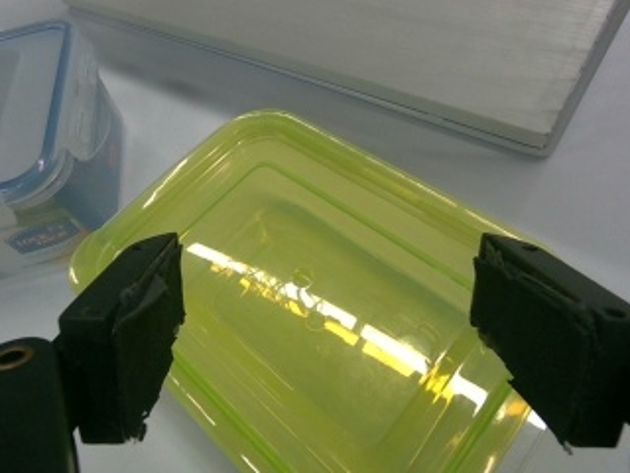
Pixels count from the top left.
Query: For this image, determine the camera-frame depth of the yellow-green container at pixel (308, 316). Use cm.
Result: 19.1 cm.
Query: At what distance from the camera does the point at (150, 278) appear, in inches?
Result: 3.1 in.
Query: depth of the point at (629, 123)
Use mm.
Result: 229 mm.
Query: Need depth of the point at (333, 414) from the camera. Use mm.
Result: 169 mm.
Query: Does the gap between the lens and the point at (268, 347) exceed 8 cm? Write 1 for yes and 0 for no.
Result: 1
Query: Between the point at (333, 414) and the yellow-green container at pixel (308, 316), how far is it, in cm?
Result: 4.2 cm.
